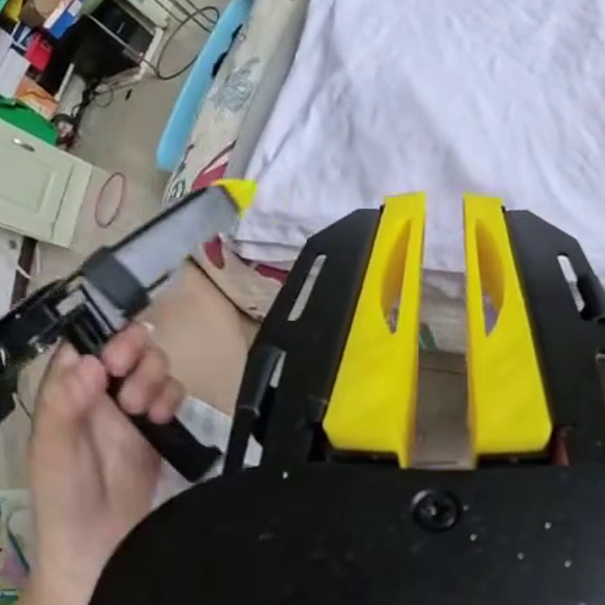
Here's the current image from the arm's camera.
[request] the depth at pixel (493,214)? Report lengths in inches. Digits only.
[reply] 3.8
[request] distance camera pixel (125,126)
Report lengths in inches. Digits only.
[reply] 80.1
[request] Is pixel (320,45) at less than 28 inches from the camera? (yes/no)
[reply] yes
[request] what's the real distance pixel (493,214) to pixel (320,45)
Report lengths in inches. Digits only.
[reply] 16.5
